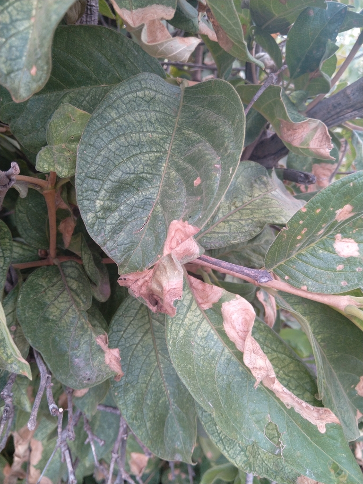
How much distance separates the camera from the large green leaf seen at (x=155, y=163)? -> Around 19.4cm
Tell me if the surface at (x=109, y=158) is beyond 10cm from the camera. Return a boolean. -> True
Not the pixel distance, the real one: how far is the surface at (x=109, y=158) from the large green leaf seen at (x=155, y=163)? -> Around 2.3cm
I'd like the distance from the camera to the surface at (x=125, y=402). -> Around 25.3cm
How far into the scene is the surface at (x=78, y=377), counting from the camera? -> Around 22.5cm
Tell me how far into the scene the surface at (x=1, y=263) sits, measured from the camera. -> Around 21.5cm
